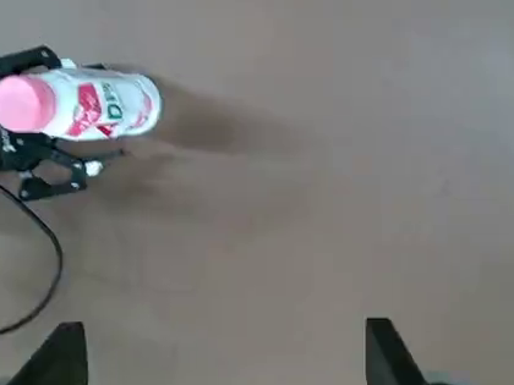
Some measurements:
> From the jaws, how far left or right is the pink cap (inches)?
left by 6.1 in
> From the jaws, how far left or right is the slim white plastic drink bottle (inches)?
left by 5.1 in
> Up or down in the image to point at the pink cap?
up
